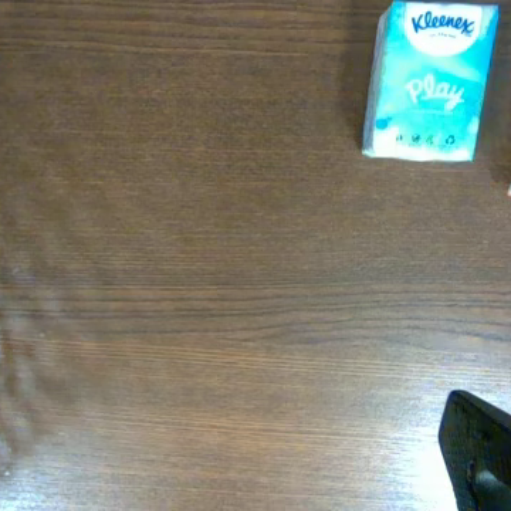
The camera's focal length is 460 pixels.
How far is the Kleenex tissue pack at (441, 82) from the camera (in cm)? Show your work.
Actual size: about 5.5 cm
Edge pixels: (373, 73), (484, 88)
Size in the image = sqrt((484 - 373)^2 + (88 - 73)^2) = 112 px
Depth = focal length * actual size / size in the image = 460 * 5.5 / 112 = 22.6 cm
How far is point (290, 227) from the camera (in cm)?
27.7
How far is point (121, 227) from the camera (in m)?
0.285
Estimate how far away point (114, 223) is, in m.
0.285
